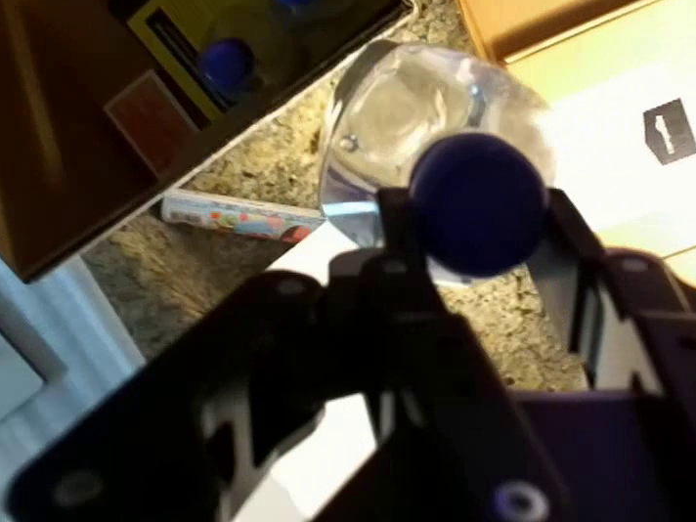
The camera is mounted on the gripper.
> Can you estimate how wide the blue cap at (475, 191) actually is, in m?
Approx. 0.029 m.
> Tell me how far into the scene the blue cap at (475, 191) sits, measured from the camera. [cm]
Approx. 15.3 cm.
